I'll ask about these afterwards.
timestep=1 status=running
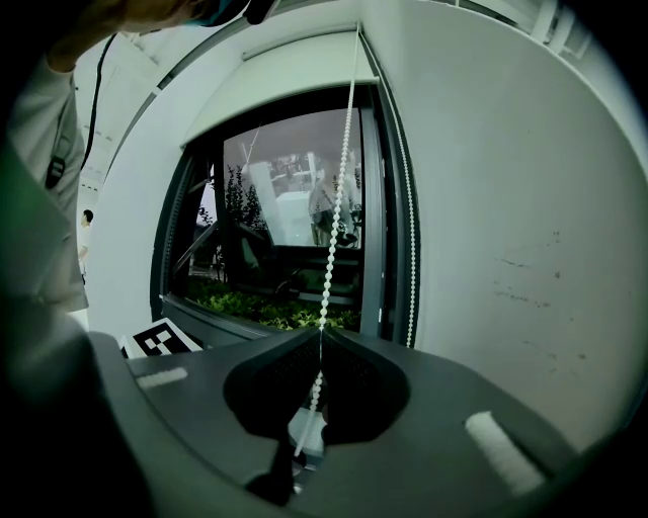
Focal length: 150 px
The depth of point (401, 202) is 0.215 m.
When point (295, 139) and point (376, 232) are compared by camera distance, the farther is point (295, 139).
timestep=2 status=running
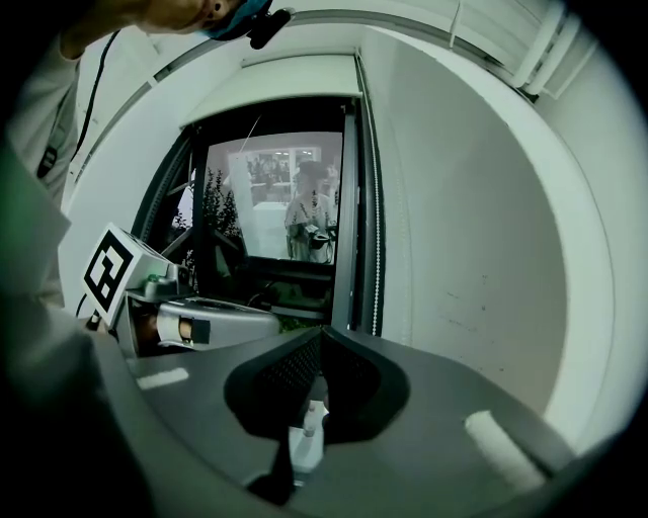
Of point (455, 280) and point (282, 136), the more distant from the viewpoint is point (282, 136).
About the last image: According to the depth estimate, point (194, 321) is 0.088 m from the camera.
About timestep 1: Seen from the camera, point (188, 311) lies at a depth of 0.333 m.
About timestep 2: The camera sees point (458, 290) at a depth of 0.087 m.
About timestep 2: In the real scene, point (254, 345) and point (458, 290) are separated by 0.135 m, point to point.
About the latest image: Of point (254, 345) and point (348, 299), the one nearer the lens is point (254, 345).
